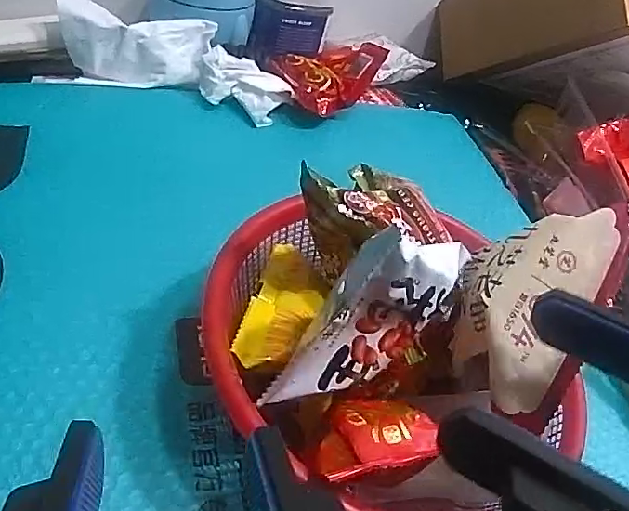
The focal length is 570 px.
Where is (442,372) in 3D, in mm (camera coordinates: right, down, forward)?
(53, 45, 224)

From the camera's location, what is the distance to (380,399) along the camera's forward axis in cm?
20.6

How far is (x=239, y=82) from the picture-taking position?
401mm

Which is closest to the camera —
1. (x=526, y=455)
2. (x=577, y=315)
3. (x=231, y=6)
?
(x=526, y=455)

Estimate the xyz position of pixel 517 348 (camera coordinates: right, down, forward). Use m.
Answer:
(0.072, 0.031, 0.189)

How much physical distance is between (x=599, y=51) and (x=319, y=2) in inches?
9.44

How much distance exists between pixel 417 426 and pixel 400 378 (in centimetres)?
3.0

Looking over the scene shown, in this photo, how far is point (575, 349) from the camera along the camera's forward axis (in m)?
0.166

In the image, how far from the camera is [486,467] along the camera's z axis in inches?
4.83

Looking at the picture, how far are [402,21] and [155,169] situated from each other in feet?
1.122

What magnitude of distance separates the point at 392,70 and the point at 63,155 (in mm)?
300

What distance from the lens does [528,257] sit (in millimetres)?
200

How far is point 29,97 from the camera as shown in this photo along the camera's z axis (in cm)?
36.4

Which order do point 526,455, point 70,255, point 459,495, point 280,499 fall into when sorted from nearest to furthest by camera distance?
point 280,499
point 526,455
point 459,495
point 70,255

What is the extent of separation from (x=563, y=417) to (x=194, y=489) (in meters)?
0.163

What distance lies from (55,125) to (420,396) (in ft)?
0.942

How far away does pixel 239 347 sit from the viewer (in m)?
0.210

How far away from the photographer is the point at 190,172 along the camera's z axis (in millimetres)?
351

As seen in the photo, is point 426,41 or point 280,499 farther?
point 426,41

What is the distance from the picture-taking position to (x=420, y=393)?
227 mm

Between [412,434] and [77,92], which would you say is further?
[77,92]

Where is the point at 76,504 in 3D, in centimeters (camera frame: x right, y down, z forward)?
(-3.8, 4.2, 8.2)
